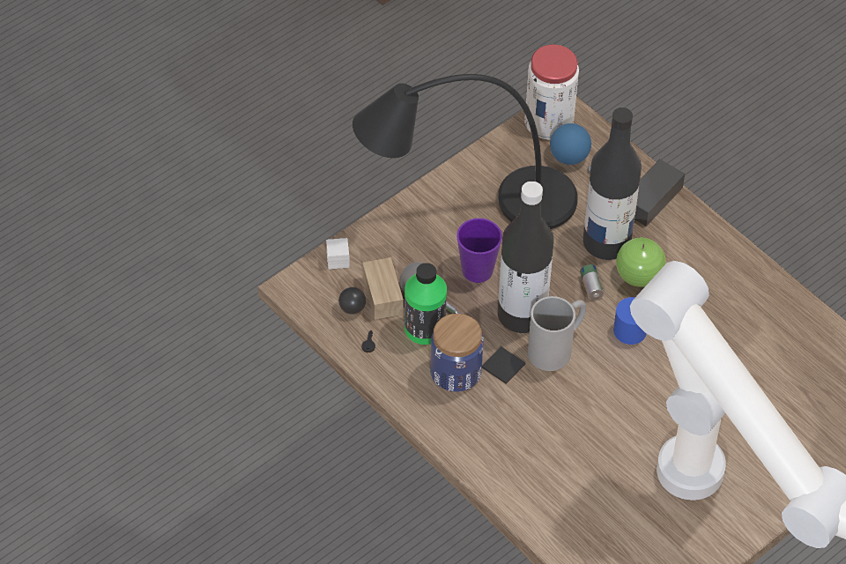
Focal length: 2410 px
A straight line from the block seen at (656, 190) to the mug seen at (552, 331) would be 37 centimetres long.
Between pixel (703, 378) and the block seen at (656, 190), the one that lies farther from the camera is the block seen at (656, 190).
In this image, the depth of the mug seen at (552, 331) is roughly 355 centimetres.
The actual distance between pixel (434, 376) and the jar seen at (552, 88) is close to 52 centimetres.
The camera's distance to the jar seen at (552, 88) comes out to 379 centimetres.
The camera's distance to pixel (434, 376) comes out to 360 centimetres.
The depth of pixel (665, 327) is 324 centimetres.
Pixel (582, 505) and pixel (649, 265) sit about 41 centimetres from each other.
